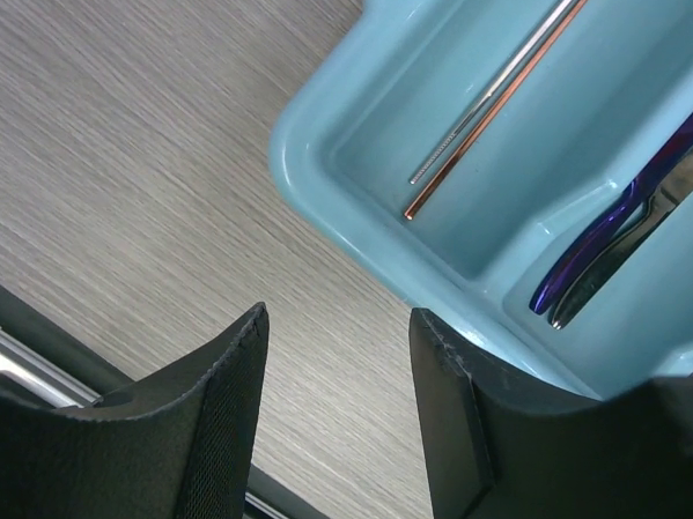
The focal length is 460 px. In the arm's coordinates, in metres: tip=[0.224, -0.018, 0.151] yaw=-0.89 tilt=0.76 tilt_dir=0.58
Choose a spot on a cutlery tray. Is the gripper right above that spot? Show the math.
Cutlery tray: at (635, 61)
Going straight down, the gripper lands at: (323, 261)
Error right in the image ≈ 0.184 m
Error up in the image ≈ 0.121 m
Image right, in the arm's axes = (cos(yaw), sin(yaw)) = (cos(-0.89), sin(-0.89)) = (0.629, -0.777)
Image up, in the arm's axes = (-sin(yaw), cos(yaw)) = (0.777, 0.629)
Move = error right · image right + error up · image up = 0.184 · (0.629, -0.777) + 0.121 · (0.777, 0.629) = (0.210, -0.067) m
Target = tip + move = (0.224, -0.018) + (0.210, -0.067) = (0.434, -0.085) m
Distance to move = √(0.210² + (-0.067)²) = 0.220 m
Lined up (within 0.02 m)? 0.220 ≥ 0.02, so no
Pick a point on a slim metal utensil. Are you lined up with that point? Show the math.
Slim metal utensil: at (452, 160)
Going straight down, the gripper lands at: (323, 261)
Error right in the image ≈ 0.079 m
Error up in the image ≈ 0.062 m
Image right, in the arm's axes = (cos(yaw), sin(yaw)) = (cos(-0.89), sin(-0.89)) = (0.629, -0.777)
Image up, in the arm's axes = (-sin(yaw), cos(yaw)) = (0.777, 0.629)
Move = error right · image right + error up · image up = 0.079 · (0.629, -0.777) + 0.062 · (0.777, 0.629) = (0.098, -0.022) m
Target = tip + move = (0.224, -0.018) + (0.098, -0.022) = (0.322, -0.040) m
Distance to move = √(0.098² + (-0.022)²) = 0.100 m
Lined up (within 0.02 m)? 0.100 ≥ 0.02, so no
